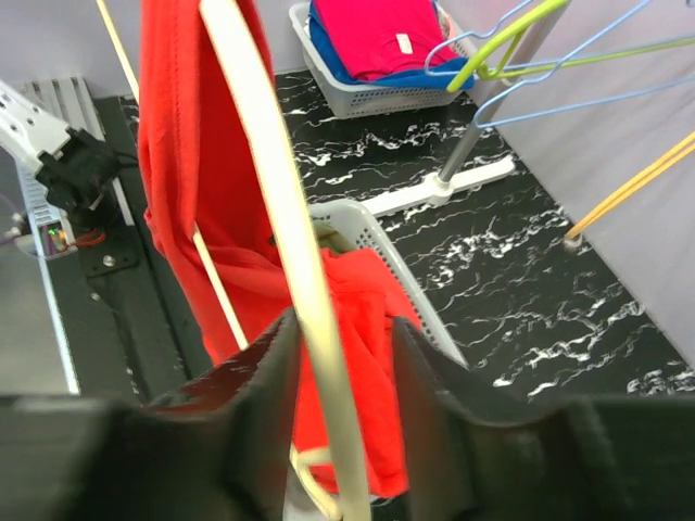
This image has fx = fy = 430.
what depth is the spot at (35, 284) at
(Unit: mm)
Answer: 566
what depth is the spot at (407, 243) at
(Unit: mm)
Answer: 726
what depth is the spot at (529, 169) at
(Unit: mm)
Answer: 884
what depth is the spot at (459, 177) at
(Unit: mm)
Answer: 802
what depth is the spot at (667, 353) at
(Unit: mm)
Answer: 726
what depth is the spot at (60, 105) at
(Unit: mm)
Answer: 720
